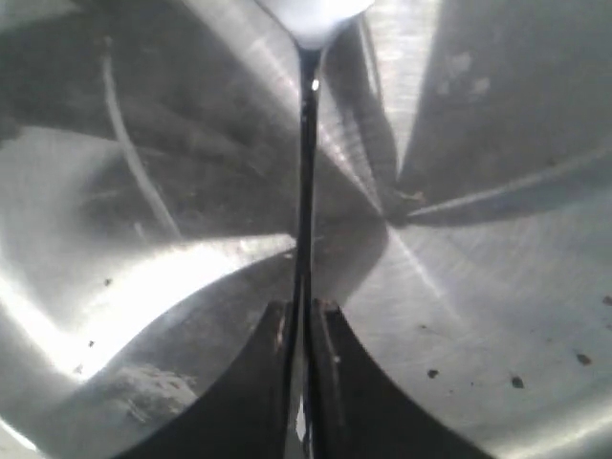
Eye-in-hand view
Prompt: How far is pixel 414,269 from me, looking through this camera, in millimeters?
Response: I'd say 131 millimeters.

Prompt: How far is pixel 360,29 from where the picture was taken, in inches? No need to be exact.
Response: Depth: 4 inches.

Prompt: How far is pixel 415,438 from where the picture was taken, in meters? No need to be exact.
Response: I'd estimate 0.06 meters.

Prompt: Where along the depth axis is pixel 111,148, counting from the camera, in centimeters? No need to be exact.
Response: The depth is 12 centimeters.

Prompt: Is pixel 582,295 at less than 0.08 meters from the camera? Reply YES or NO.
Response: NO

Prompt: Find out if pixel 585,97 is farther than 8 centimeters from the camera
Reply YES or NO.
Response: YES

